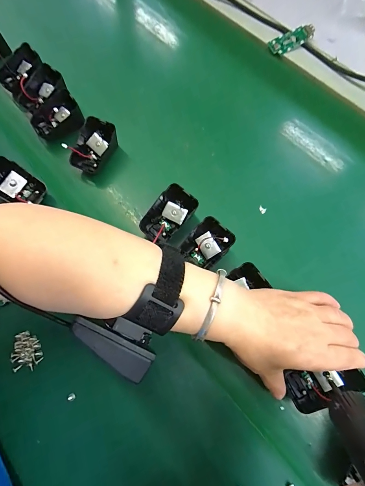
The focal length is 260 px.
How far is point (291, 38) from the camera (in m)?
0.41
